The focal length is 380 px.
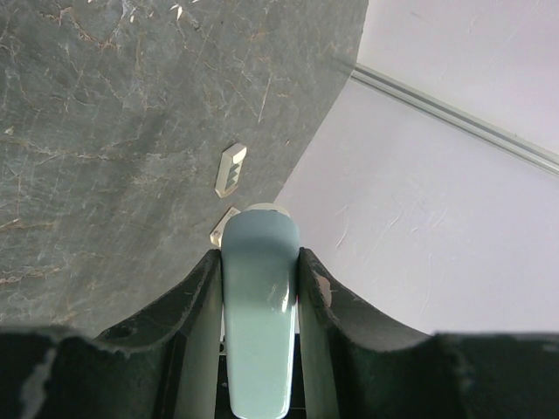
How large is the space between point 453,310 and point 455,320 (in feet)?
0.068

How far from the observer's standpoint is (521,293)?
0.775m

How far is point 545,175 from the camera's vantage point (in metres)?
0.820

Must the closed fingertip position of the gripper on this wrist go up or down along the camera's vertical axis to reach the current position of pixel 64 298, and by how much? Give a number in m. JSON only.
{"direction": "down", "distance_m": 0.051}

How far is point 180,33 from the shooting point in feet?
0.823

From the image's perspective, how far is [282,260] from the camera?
5.15 inches

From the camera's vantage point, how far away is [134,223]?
12.72 inches

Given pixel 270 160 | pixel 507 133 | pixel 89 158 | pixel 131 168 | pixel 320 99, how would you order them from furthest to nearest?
pixel 507 133 → pixel 320 99 → pixel 270 160 → pixel 131 168 → pixel 89 158

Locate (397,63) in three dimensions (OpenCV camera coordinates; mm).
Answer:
(250, -310, 809)

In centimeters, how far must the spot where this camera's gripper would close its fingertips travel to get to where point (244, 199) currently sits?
45.2

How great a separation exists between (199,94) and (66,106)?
0.131m

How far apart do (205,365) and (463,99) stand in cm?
86.5

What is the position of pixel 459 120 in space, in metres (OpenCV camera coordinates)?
(0.397, -0.197, 0.845)

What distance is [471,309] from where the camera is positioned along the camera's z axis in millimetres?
775

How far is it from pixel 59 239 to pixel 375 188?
697 millimetres

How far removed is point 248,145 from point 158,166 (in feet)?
0.622

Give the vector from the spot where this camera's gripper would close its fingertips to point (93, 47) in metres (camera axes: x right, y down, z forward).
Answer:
(-0.090, -0.104, 0.045)

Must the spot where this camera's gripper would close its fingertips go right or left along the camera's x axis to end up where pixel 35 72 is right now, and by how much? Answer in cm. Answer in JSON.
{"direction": "left", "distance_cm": 10.6}

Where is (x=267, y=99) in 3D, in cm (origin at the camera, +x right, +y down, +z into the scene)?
(-1.5, -13.5, 46.4)

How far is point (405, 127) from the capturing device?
865 mm

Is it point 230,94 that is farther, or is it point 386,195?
point 386,195

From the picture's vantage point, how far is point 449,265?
0.796 metres

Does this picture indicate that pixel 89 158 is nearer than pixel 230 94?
Yes

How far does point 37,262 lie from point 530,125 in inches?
34.55

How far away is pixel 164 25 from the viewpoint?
233 millimetres

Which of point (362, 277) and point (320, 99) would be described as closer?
point (320, 99)

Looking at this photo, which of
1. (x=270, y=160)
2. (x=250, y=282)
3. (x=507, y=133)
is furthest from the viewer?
(x=507, y=133)
